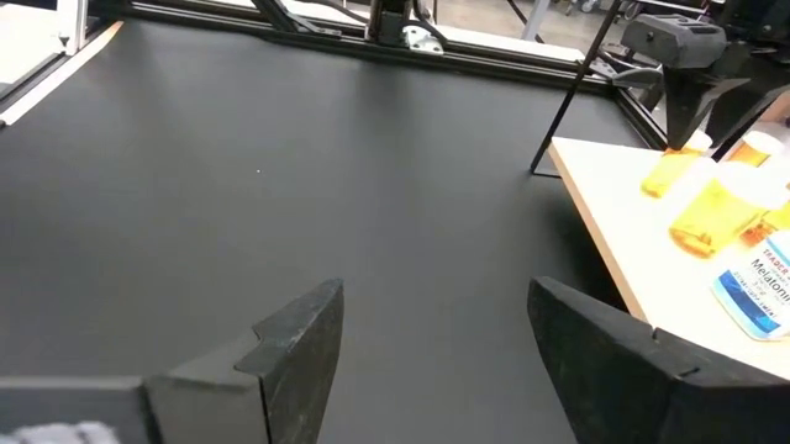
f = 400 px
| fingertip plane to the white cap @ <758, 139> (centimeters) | 26.2 |
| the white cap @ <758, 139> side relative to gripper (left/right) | right |
